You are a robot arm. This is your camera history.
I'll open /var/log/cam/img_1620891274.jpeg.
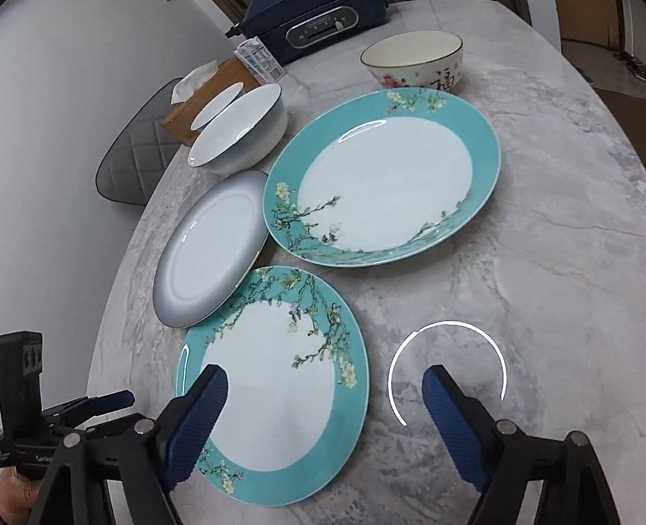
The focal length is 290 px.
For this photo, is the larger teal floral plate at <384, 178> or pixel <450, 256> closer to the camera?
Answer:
pixel <450, 256>
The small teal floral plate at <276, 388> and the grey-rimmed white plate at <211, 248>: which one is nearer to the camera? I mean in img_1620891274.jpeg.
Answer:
the small teal floral plate
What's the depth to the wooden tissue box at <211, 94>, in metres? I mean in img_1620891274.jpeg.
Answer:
0.479 meters
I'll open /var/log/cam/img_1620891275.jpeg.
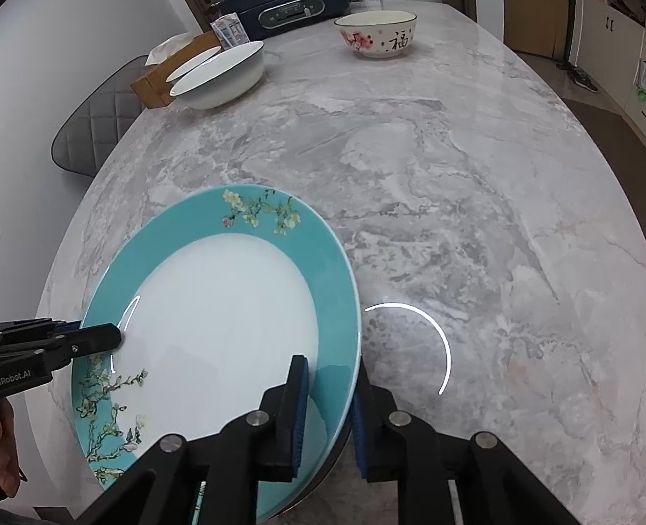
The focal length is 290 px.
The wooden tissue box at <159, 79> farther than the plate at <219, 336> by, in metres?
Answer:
0.278 meters
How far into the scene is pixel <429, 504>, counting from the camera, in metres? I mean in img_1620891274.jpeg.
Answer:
0.116 meters
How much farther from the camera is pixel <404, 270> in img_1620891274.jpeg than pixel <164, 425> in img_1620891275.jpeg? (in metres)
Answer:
0.061 meters
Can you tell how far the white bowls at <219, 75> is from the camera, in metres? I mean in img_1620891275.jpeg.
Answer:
0.297 meters
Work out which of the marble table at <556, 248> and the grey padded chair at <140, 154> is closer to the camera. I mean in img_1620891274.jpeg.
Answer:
the marble table
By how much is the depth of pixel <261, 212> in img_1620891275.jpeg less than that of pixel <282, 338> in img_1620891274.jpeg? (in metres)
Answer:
0.045 meters
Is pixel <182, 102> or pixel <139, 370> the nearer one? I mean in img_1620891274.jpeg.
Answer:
pixel <139, 370>
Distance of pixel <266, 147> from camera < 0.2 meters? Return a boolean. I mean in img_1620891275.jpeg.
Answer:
false
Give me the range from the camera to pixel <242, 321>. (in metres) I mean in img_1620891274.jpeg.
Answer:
0.243 meters
